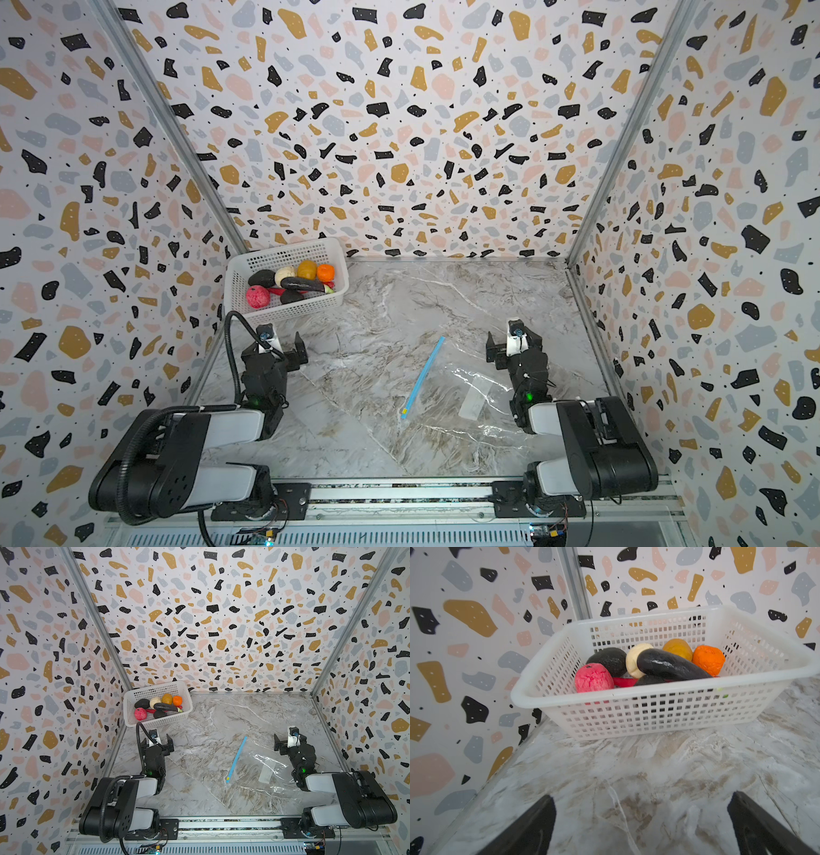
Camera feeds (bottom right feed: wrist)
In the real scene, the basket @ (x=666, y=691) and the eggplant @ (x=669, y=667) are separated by 10.8 cm, point to point.
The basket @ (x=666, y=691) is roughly 34.5 cm across.
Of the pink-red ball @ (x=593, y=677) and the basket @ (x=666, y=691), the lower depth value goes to the basket.
